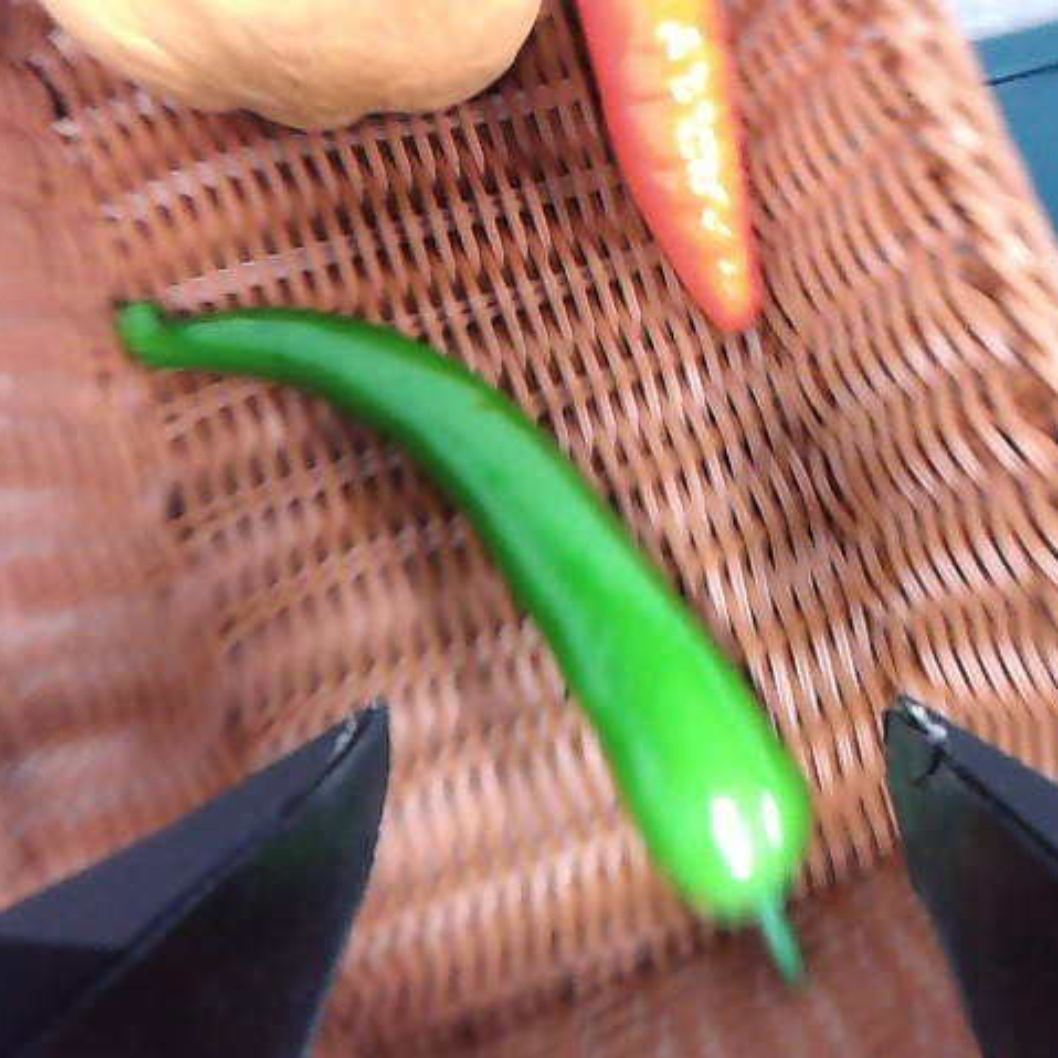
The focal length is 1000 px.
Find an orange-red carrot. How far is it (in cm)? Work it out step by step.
Pixel: (681, 138)
Opposite edges: (623, 173), (740, 150)
Apparent size = √((740 - 623)² + (173 - 150)²) = 119 px
True size ≈ 2.4 cm
Distance = focal length · true size / apparent size = 1000 · 2.4 / 119 = 20.2 cm
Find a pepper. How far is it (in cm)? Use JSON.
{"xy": [506, 506], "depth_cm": 18.6}
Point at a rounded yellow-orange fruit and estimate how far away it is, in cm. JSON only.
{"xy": [308, 49], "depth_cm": 18.2}
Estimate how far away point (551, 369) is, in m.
0.223
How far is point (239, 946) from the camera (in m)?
0.092
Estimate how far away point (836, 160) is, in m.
0.198
